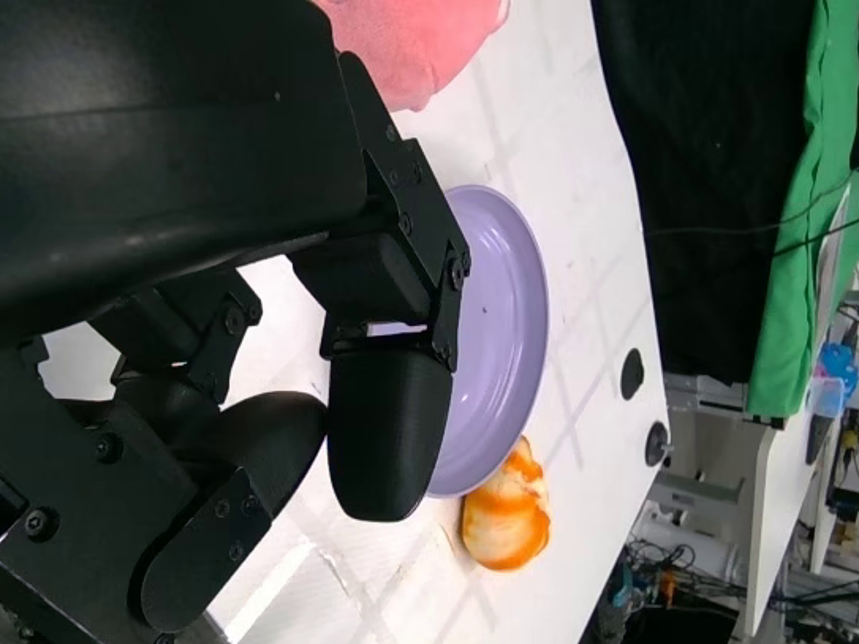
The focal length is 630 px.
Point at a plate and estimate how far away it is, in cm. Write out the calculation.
Location: (502, 340)
Endpoints: (483, 480), (502, 195)
Span in pixels = sqrt((502 - 483)^2 + (480 - 195)^2) = 286 px
Real span ≈ 19.3 cm
Distance = focal length * real span / span in pixels = 630 * 19.3 / 286 = 42.5 cm
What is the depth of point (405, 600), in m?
0.437
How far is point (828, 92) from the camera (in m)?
0.733
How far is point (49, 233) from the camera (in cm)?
6.1
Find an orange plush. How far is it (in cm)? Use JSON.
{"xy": [508, 513], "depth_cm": 44.6}
